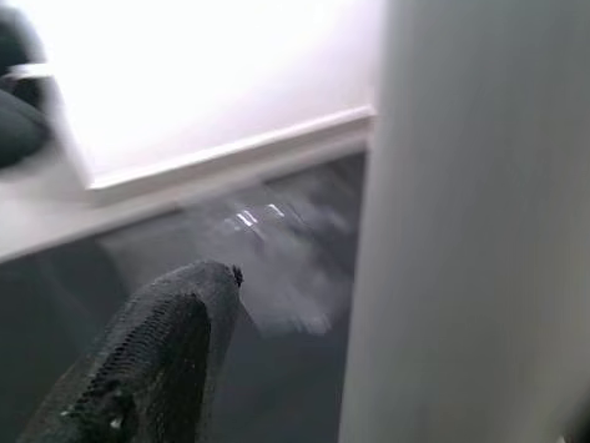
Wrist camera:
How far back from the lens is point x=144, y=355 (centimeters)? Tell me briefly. Looks like 6.8 cm.
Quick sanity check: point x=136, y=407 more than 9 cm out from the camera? No
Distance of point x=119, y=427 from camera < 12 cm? Yes
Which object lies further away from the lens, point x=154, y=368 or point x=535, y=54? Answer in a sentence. Point x=154, y=368 is the farther one.
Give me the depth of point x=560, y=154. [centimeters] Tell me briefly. About 4.6 cm from the camera.
